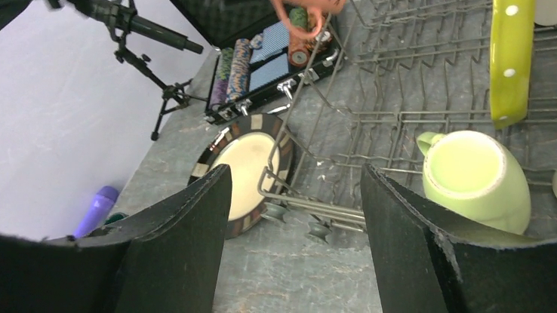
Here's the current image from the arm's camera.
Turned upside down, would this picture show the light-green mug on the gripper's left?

Yes

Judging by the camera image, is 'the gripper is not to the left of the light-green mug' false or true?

False

